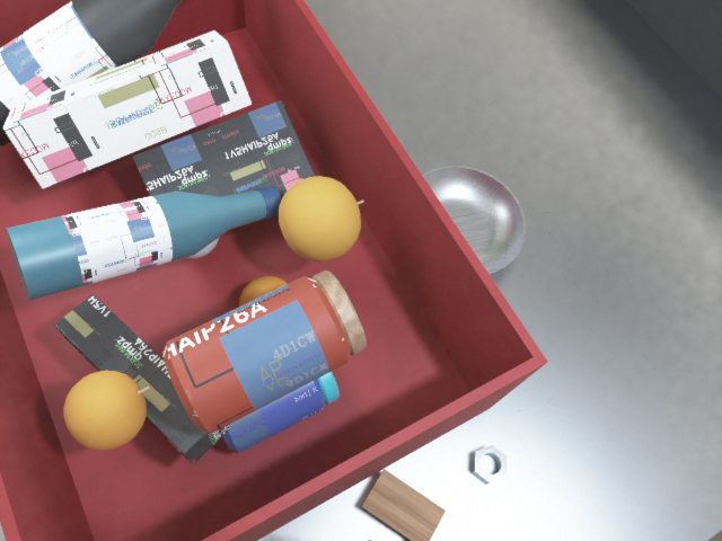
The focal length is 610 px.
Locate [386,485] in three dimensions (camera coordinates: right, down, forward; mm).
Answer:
(24, 203, 581)

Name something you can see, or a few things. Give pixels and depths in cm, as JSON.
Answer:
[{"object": "jar", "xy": [263, 351], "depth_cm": 45.8}, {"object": "box", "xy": [126, 108], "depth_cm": 57.9}, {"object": "bottle", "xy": [129, 237], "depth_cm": 50.6}]

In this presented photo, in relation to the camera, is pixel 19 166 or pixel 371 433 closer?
pixel 371 433

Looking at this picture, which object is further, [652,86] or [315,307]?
[652,86]

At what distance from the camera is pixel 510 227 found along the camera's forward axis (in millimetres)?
723

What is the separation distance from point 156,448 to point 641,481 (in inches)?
19.16

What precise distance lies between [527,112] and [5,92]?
61.4 centimetres

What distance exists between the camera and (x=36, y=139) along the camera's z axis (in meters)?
0.563

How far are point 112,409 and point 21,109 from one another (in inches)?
12.51

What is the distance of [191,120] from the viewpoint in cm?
60.4

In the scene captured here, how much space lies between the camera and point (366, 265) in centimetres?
69.9

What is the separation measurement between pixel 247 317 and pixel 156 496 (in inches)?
9.05

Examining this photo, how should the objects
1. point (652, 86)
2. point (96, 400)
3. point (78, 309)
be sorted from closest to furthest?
point (96, 400) < point (78, 309) < point (652, 86)

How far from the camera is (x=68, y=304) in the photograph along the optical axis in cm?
64.7

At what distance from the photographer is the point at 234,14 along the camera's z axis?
80.8 cm

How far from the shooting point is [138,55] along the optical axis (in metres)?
0.638

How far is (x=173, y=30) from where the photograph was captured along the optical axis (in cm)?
78.3

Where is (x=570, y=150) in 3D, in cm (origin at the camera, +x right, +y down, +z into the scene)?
(27.3, -15.7, 80.1)
